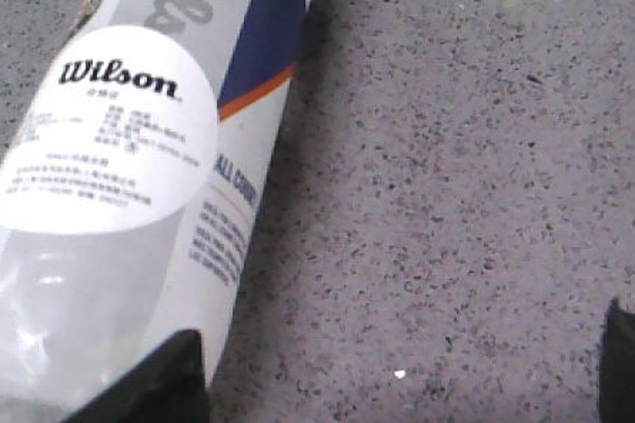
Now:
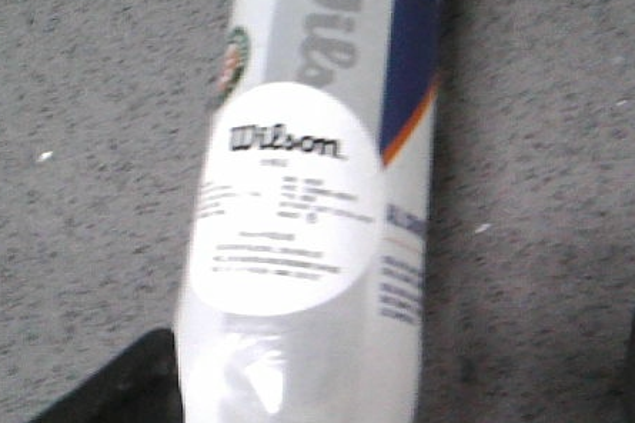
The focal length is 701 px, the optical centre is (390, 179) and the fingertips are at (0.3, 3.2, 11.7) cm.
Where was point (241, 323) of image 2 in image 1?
[27, 243]
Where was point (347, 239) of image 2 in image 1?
[166, 174]
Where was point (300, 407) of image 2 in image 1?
[76, 344]
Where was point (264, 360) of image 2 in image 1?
[44, 286]
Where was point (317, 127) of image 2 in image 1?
[156, 67]
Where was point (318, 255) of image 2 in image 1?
[131, 182]
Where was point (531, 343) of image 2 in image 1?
[353, 340]
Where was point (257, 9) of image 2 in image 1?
out of view
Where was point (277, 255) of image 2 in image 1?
[84, 177]
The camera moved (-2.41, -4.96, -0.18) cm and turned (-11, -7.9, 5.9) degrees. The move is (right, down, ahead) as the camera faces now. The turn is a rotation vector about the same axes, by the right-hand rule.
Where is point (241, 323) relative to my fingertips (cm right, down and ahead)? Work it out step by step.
In image 1: (27, 243)
Lens distortion: small
Without the rotation = (27, 243) rotated by (11, 7.9, -5.9) degrees = (144, 138)
Disparity in y = 138 - 323 = -185 px
Pixels from centre = 138 - 179 = -41 px
Depth = (focal length * move down - pixels from centre * move ahead) / disparity = (701 * (-4.96) - (-41) * (-0.18)) / (-185) = (-3476.96 - 7.38) / (-185) = -3484.34 / (-185) = 18.8 cm
Right of the camera = (x - centre x) * depth / focal length = (241 - 390) * 18.8 / 701 = -4.0 cm
Down from the camera = (y - centre y) * depth / focal length = (323 - 179) * 18.8 / 701 = 3.9 cm
Offset = (right, down, depth) - fingertips = (-4.0, 3.9, 18.8) - (0.3, 3.2, 11.7) = (-4.3, 0.7, 7.1) cm
Between the fingers? no
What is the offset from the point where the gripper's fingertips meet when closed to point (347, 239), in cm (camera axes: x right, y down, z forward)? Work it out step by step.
In image 1: (166, 174)
Lens distortion: small
Without the rotation = (166, 174) rotated by (11, 7.9, -5.9) degrees = (260, 58)
Disparity in y = 58 - 239 = -181 px
Pixels from centre = 58 - 179 = -121 px
Depth = (focal length * move down - pixels from centre * move ahead) / disparity = (701 * (-4.96) - (-121) * (-0.18)) / (-181) = (-3476.96 - 21.78) / (-181) = -3498.74 / (-181) = 19.3 cm
Right of the camera = (x - centre x) * depth / focal length = (347 - 390) * 19.3 / 701 = -1.2 cm
Down from the camera = (y - centre y) * depth / focal length = (239 - 179) * 19.3 / 701 = 1.7 cm
Offset = (right, down, depth) - fingertips = (-1.2, 1.7, 19.3) - (0.3, 3.2, 11.7) = (-1.5, -1.5, 7.6) cm
Between the fingers? no
